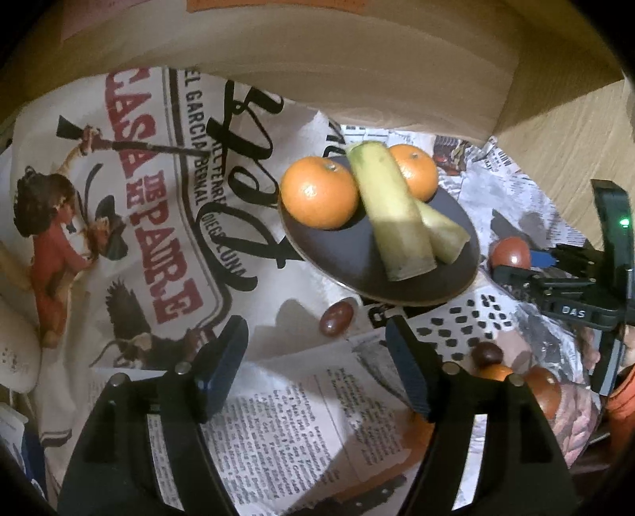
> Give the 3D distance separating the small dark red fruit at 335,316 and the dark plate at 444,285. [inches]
Around 3.6 in, point to point.
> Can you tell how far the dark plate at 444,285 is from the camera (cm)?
Close to 17.2 cm.
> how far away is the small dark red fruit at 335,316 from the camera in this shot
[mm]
Estimated at 149 mm.
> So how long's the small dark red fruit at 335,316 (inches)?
1.1 in end to end.
